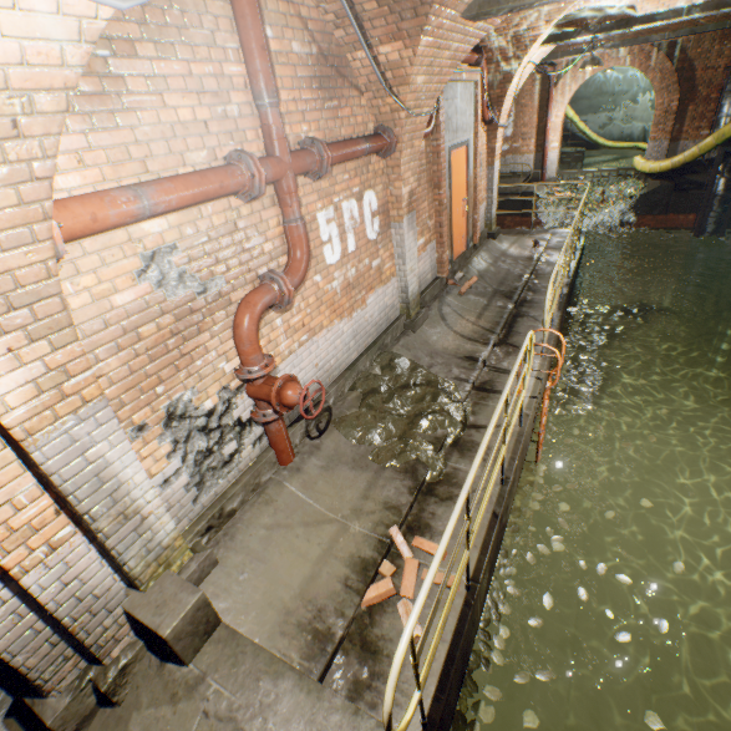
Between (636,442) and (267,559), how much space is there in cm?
1130

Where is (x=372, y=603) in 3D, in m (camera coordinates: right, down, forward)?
(0.07, 2.04, 3.41)

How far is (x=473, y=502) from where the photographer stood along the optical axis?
119 inches

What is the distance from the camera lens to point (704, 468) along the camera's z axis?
10.2 metres

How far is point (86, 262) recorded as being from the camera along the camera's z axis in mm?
2508

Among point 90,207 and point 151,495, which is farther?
point 151,495

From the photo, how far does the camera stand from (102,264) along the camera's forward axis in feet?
8.50

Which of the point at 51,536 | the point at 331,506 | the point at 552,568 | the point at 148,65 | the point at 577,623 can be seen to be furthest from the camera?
the point at 552,568

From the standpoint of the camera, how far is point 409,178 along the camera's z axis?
5.63m

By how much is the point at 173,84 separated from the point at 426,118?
146 inches

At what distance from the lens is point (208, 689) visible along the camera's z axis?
9.20 ft

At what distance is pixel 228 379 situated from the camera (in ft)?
12.0

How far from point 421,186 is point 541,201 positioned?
11.6 metres

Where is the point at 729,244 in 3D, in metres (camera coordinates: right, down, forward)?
(12.75, -4.23, 13.75)

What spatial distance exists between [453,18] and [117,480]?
17.4ft

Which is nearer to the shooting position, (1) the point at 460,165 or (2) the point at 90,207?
(2) the point at 90,207

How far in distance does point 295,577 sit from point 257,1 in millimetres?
4679

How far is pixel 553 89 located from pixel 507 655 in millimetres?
18648

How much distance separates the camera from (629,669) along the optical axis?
22.2ft

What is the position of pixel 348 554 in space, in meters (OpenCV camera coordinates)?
(-0.16, 1.76, 3.69)

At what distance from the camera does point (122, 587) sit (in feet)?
9.64

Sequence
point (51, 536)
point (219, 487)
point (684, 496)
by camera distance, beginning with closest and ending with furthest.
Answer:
point (51, 536), point (219, 487), point (684, 496)
